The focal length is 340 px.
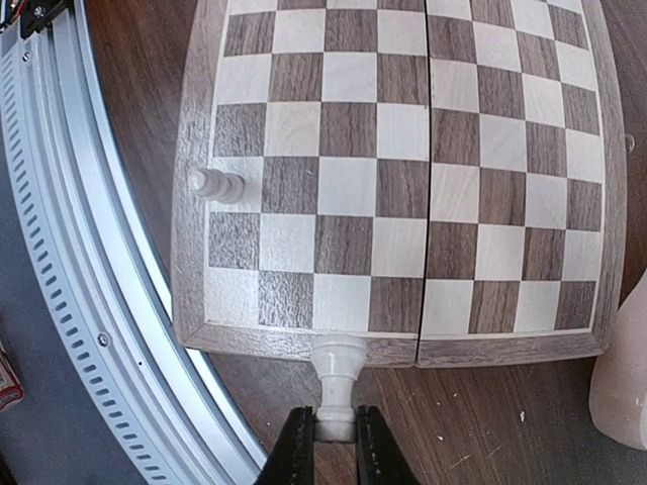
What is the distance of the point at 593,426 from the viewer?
19.8 centimetres

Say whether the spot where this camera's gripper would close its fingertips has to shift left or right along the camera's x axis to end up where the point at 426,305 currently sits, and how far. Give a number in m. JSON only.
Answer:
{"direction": "right", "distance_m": 0.051}

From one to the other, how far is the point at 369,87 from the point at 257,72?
0.208 ft

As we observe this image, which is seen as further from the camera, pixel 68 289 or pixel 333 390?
pixel 68 289

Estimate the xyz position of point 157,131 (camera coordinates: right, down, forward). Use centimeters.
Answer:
(-11.6, -7.3, 20.6)

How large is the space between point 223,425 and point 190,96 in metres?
0.222

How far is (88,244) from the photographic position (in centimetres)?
21.3

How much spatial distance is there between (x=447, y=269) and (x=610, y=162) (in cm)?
13.5

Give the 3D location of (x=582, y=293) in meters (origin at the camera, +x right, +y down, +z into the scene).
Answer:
(0.157, 0.033, 0.170)

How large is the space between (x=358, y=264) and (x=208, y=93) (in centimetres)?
12.9

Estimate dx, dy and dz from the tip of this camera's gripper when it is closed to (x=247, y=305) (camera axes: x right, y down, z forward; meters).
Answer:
(-0.046, -0.018, 0.091)

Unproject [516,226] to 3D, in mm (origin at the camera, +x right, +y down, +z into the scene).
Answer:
(104, -7, 171)

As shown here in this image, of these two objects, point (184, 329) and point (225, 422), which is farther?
point (225, 422)

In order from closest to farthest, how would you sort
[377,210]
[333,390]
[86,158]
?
1. [333,390]
2. [377,210]
3. [86,158]

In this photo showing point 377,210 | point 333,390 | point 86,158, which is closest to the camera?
point 333,390

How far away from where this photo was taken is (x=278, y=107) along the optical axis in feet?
0.576

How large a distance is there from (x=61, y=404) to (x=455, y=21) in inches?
16.95

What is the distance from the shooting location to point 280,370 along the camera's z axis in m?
0.210

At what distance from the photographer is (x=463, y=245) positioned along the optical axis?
17.3 cm

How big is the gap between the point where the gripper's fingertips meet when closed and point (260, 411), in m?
0.145

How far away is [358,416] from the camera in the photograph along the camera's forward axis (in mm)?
84

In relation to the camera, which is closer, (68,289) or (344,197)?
(344,197)

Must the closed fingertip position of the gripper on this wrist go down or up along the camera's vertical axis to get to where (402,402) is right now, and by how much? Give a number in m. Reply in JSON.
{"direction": "down", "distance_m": 0.053}

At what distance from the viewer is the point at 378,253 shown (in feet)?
0.578

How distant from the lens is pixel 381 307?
7.00 inches

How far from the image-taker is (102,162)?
0.691 ft

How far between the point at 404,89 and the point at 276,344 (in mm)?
156
